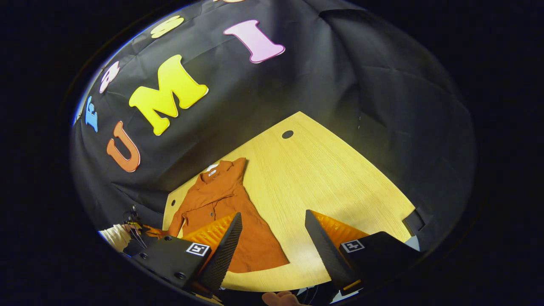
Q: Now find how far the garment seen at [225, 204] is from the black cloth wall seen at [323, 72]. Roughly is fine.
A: approximately 31 inches
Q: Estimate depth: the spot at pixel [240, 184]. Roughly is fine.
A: approximately 20 inches
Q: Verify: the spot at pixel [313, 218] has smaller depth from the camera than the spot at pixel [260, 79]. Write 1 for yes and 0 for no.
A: 1
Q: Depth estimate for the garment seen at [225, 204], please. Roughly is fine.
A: approximately 19 inches
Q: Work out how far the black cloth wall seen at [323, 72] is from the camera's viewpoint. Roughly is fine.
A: approximately 20 inches
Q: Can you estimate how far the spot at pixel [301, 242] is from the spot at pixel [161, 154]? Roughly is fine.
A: approximately 30 inches
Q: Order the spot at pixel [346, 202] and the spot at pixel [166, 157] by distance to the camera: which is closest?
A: the spot at pixel [346, 202]
